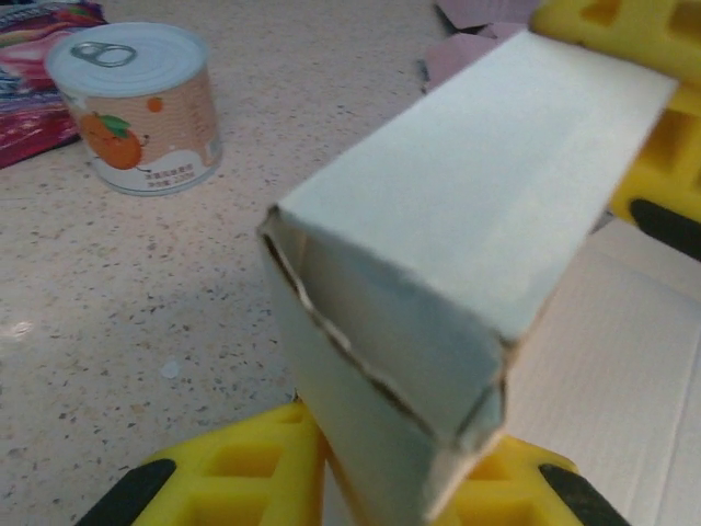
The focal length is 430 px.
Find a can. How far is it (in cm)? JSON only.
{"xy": [137, 104], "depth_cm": 19.8}
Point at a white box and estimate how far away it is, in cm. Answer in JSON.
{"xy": [471, 230], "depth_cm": 4.2}
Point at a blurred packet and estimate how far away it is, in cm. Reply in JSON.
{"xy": [27, 110], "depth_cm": 24.4}
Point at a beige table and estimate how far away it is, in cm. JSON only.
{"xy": [142, 318], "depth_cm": 18.8}
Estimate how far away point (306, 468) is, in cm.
6.3
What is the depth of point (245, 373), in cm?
17.5
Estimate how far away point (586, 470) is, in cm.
15.8
